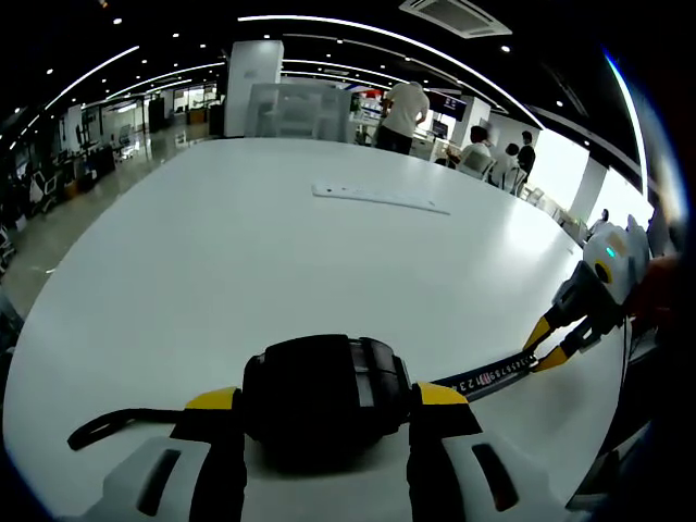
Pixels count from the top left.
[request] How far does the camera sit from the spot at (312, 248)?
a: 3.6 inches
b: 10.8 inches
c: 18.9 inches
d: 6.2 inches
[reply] b: 10.8 inches
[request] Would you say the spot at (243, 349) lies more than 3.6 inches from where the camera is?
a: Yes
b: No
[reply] a: Yes
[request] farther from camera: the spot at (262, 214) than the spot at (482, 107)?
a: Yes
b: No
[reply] b: No
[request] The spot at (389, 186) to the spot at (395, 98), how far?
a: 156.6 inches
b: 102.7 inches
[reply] b: 102.7 inches
